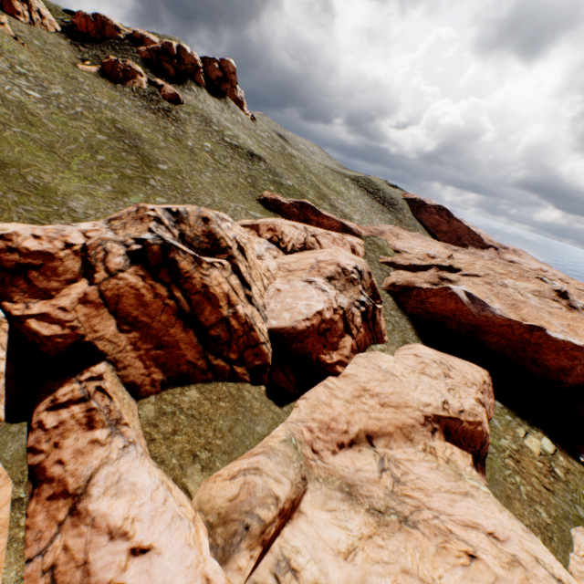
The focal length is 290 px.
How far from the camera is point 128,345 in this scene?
15.5m

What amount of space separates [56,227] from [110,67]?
46.4 metres

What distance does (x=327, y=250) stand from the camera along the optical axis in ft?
106

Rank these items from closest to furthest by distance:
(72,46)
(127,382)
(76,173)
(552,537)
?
(127,382), (552,537), (76,173), (72,46)

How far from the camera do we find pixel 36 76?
34719mm

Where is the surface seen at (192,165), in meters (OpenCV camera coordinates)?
(-13.31, -16.84, 38.91)

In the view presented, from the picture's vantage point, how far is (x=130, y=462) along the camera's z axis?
12.9 metres

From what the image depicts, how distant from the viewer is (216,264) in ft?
63.7

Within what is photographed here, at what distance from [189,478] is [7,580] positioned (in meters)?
6.30

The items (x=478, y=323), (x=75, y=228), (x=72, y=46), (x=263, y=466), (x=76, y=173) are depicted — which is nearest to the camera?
(x=263, y=466)

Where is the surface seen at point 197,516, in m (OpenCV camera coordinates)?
(-3.99, 9.50, 12.34)

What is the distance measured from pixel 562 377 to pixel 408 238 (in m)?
31.6

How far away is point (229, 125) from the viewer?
2203 inches

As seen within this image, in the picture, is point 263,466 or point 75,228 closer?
point 263,466

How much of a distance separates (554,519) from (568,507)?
10.2ft

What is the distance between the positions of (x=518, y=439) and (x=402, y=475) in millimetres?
19129

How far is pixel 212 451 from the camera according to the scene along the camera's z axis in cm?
1534

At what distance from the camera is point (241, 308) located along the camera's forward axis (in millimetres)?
19719

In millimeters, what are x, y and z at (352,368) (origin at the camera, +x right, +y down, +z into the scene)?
(4763, 5981, 22922)

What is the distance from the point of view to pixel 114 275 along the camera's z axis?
15711mm

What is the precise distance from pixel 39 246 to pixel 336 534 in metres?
20.4

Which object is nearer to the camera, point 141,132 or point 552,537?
point 552,537

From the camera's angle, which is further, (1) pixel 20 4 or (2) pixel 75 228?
(1) pixel 20 4
